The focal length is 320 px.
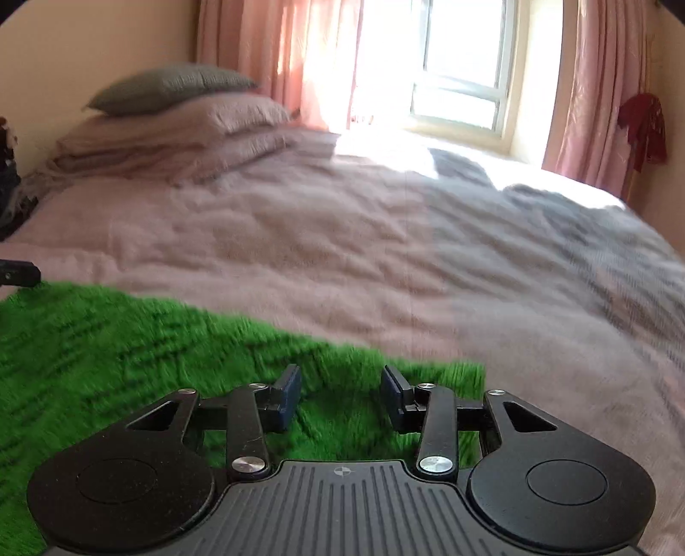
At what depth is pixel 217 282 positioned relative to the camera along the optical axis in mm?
276

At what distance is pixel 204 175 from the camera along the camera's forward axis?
56.6 centimetres

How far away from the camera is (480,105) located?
1942 mm

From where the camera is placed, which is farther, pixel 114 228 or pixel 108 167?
pixel 108 167

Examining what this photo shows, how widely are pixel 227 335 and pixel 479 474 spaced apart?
146 millimetres

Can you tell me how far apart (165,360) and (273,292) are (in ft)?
0.436

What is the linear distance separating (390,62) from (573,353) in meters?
2.328

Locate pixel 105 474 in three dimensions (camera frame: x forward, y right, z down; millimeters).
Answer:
(44, -48, 36)

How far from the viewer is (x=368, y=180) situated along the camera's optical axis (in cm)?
58.7

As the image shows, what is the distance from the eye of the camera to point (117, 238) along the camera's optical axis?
349 mm

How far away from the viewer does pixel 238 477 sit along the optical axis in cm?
5.4

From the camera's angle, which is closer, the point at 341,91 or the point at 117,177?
the point at 117,177

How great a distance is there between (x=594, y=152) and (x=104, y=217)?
6.651 ft

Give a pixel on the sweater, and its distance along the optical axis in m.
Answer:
[107,342], 0.146 m

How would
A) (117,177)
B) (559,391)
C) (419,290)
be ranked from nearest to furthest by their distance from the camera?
(559,391), (419,290), (117,177)

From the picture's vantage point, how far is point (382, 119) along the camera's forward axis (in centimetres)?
206.5

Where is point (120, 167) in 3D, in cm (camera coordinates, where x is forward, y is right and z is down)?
(58.2, -53.0, -31.2)

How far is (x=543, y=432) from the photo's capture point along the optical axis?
6.2 centimetres
